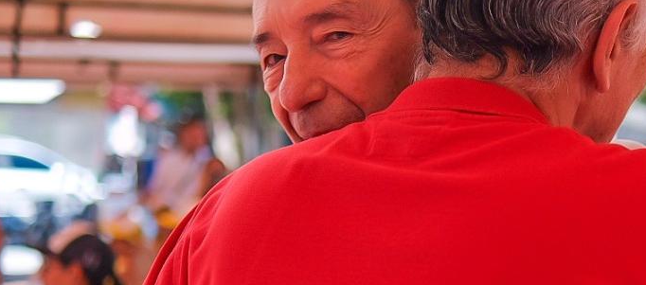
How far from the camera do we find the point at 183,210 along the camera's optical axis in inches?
335

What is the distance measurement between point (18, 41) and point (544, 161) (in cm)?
556

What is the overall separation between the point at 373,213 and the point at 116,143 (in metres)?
19.8

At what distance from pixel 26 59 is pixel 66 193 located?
436 inches

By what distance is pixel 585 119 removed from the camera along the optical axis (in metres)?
1.01

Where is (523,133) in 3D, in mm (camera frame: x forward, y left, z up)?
(911, -154, 7)

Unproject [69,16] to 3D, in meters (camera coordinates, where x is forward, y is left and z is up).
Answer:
(6.12, 1.26, 0.63)

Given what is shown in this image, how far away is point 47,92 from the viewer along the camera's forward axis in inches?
661

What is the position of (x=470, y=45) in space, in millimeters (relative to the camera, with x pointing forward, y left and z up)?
(973, -121, 79)

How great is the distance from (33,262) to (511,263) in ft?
51.9

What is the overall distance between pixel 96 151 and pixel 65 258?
19193 mm

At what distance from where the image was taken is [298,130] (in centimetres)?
129

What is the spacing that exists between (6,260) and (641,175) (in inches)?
637

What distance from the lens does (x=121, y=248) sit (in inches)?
274

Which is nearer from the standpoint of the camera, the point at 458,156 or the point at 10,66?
the point at 458,156

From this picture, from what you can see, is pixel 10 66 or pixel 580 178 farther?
pixel 10 66

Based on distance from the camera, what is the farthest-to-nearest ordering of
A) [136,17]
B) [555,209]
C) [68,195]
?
[68,195], [136,17], [555,209]

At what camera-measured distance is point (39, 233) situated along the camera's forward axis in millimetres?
15311

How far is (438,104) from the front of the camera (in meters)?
0.97

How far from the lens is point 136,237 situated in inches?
278

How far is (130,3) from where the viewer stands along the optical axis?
19.8 ft

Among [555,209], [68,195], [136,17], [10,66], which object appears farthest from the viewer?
[68,195]

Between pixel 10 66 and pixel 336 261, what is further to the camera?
pixel 10 66
